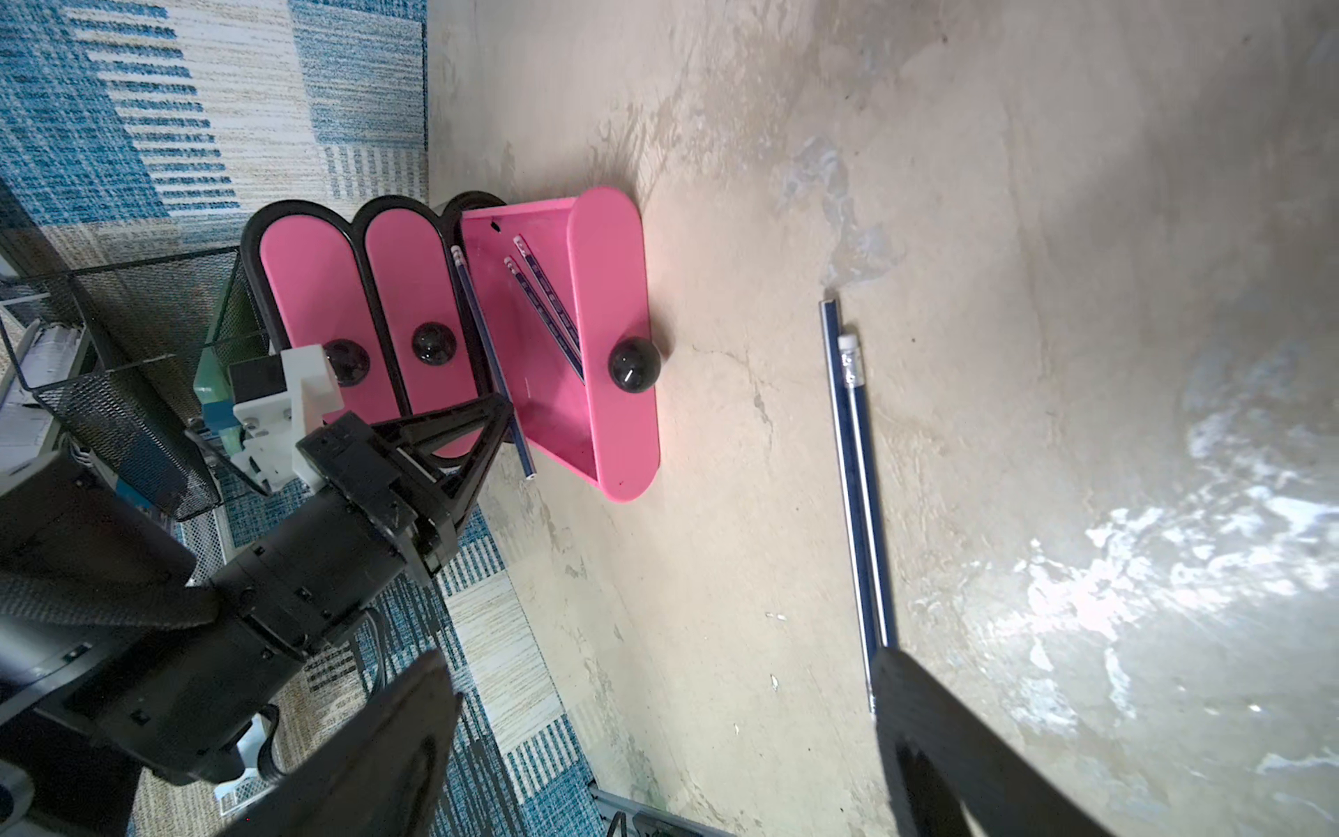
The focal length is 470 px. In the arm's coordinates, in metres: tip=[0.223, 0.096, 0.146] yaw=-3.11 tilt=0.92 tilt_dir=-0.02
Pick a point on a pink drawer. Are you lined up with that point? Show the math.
Pink drawer: pixel (554, 413)
Spot straight below the gripper: (961, 467)
Gap right in the picture ~ -0.309 m
Gap up in the picture ~ -0.083 m, after correcting for the viewing angle (in raw pixels, the point is above the landing spot)
Picture right, in the arm's axes = (cos(yaw), sin(yaw)) = (cos(-3.11), sin(-3.11)) = (-1.000, -0.032)
Picture up, in the arm's axes = (-sin(yaw), cos(yaw)) = (0.032, -1.000)
Move = gap right * picture right + gap up * picture up = -0.309 * (-1.000, -0.032) + (-0.083) * (0.032, -1.000) = (0.306, 0.093) m
Target = tip + move = (0.223, 0.096) + (0.306, 0.093) = (0.529, 0.189) m
Length of the move = sqrt(0.306**2 + 0.093**2) = 0.320 m
Lined up (within 0.02 m)? 0.320 >= 0.02, so no
